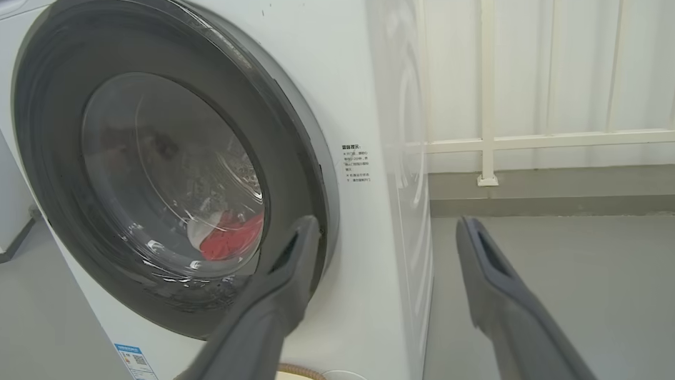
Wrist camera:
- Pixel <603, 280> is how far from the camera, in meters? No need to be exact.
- 0.82 meters
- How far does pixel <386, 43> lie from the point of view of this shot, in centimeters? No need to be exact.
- 42 centimeters
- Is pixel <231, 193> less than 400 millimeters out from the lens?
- No
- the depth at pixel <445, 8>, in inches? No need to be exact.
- 48 inches
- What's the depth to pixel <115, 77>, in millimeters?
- 474 millimeters
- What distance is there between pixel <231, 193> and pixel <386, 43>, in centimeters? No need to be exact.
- 35 centimeters
